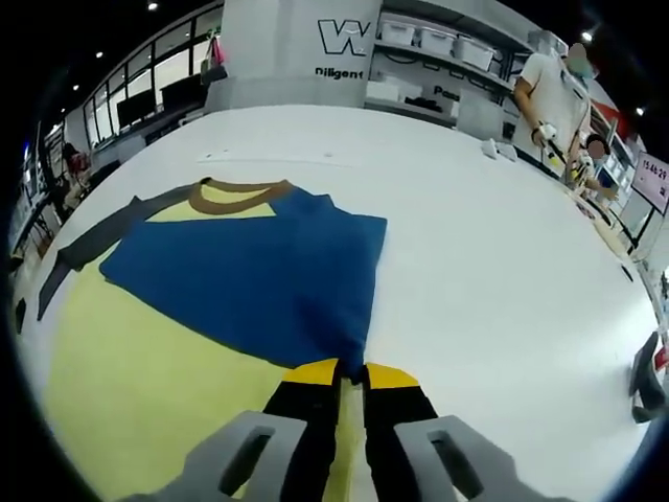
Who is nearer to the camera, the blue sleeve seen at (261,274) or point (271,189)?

The blue sleeve seen at (261,274)

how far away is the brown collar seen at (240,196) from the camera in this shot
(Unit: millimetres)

Approximately 226 millimetres

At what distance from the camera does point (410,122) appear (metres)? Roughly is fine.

Approximately 0.62 metres

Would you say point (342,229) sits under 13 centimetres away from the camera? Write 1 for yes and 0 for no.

0

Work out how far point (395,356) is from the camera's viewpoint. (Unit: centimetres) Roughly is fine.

Approximately 13 centimetres

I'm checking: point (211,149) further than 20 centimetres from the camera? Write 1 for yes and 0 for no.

1

